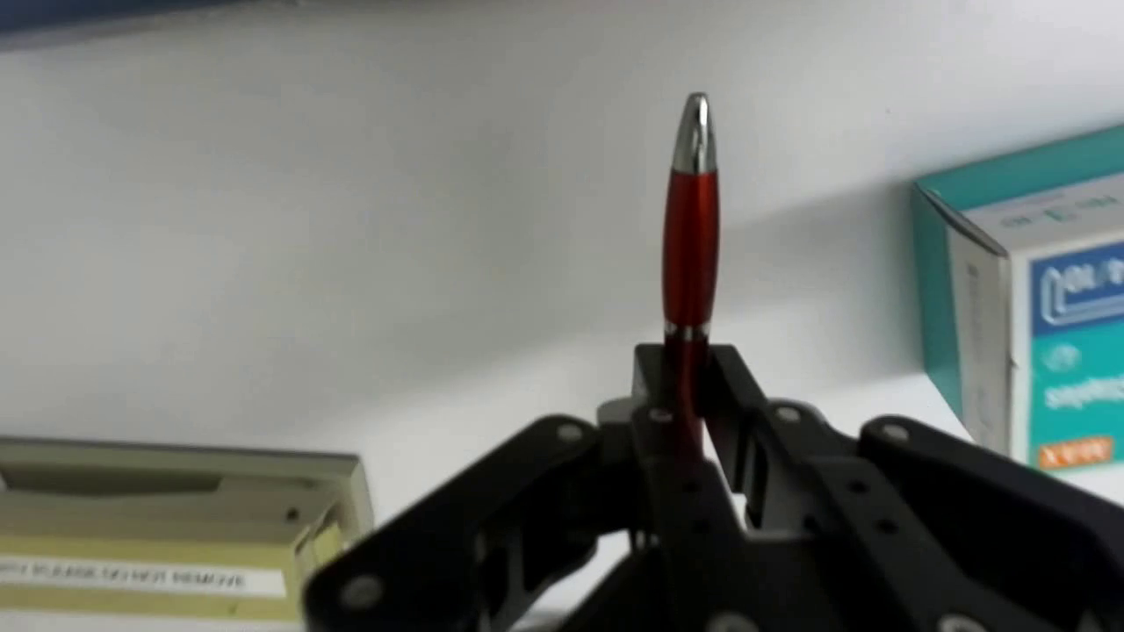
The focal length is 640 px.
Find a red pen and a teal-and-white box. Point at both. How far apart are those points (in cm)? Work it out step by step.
Red pen: at (692, 187), depth ≈ 14.2 cm
Teal-and-white box: at (1016, 213), depth ≈ 15.6 cm
Difference in the image plane ≈ 8.1 cm
Depth difference = 15.6 − 14.2 = 1.4 cm
Straight-line distance = √(difference in the image plane² + depth difference²) = √(8.1² + 1.4²) = 8.2 cm
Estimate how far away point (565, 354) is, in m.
0.23
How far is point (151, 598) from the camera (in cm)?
23.0
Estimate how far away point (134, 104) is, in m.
0.20
